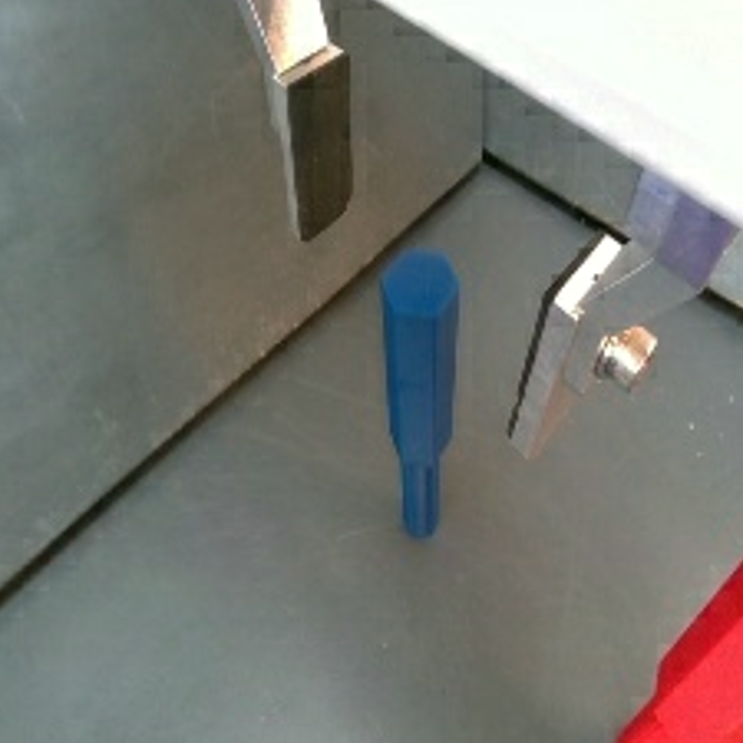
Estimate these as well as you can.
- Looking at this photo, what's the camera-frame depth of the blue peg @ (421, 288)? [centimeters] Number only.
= 14.5
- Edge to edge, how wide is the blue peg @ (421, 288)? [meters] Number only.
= 0.020
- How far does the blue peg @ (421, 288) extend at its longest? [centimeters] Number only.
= 9.7
